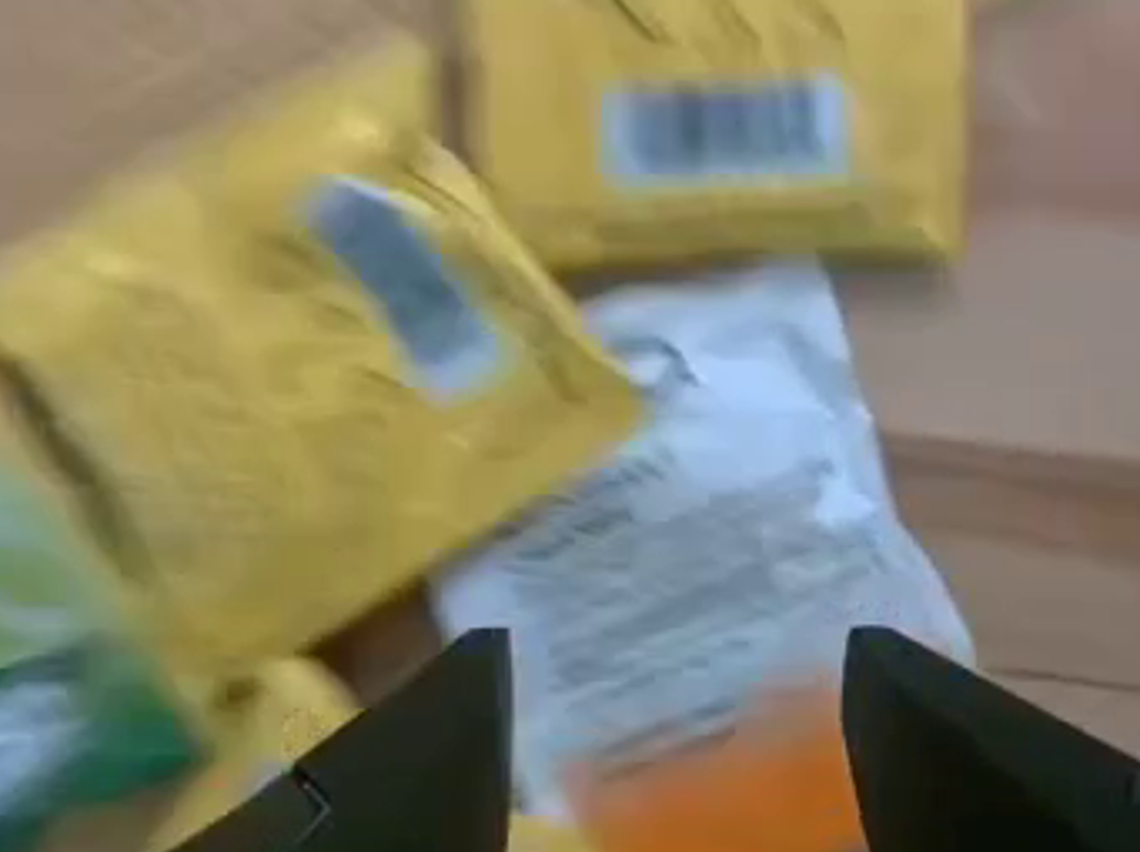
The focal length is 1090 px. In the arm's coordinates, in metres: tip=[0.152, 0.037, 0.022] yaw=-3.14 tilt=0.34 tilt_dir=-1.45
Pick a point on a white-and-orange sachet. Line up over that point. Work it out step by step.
White-and-orange sachet: at (700, 629)
Where the gripper would land: (686, 632)
Gap right in the picture ≈ 0.002 m
Gap up in the picture ≈ 0.000 m
Picture right, in the arm's axes = (cos(yaw), sin(yaw)) = (cos(-3.14), sin(-3.14)) = (-1.000, -0.002)
Picture up, in the arm's axes = (-sin(yaw), cos(yaw)) = (0.002, -1.000)
Move = gap right × picture right + gap up × picture up = 0.002 × (-1.000, -0.002) + 0.000 × (0.002, -1.000) = (-0.002, 0.000) m
Goal = tip + move = (0.152, 0.037) + (-0.002, 0.000) = (0.150, 0.037) m
Distance to move = √((-0.002)² + 0.000²) = 0.002 m
Lined up before the move (within 0.02 m)? 0.002 < 0.02, so yes
